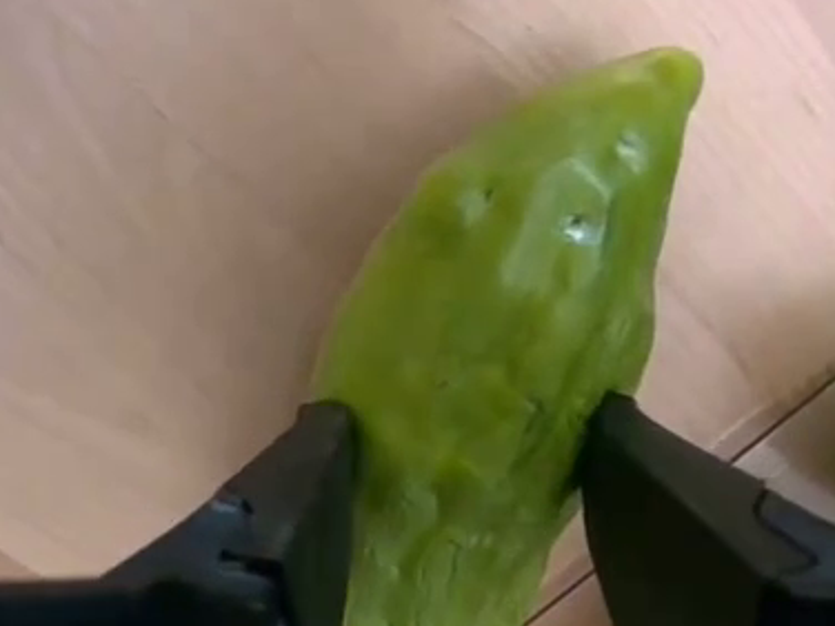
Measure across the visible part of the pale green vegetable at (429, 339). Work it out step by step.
Real span ≈ 3.8 cm
Opposite edges: (344, 299), (589, 415)
Apparent span = √((589 − 344)² + (415 − 299)²) = 271 px
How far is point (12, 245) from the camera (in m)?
0.127
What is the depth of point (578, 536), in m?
0.161
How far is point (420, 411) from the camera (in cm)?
9.7
